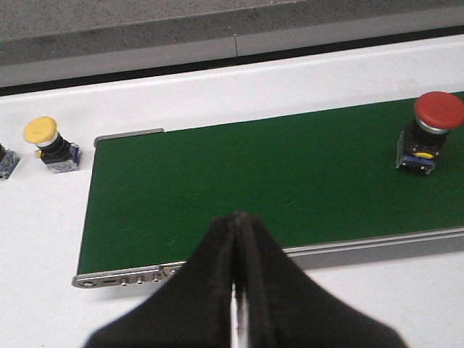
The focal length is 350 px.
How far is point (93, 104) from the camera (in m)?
0.522
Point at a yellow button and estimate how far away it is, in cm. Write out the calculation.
Pixel: (40, 130)
Edges: (23, 134), (56, 126)
Apparent span = √((56 - 23)² + (134 - 126)²) = 34 px
Real span ≈ 3.7 cm
Depth = focal length × real span / apparent span = 350 × 3.7 / 34 = 38.1 cm
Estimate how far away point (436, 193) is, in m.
0.324
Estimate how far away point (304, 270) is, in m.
0.367
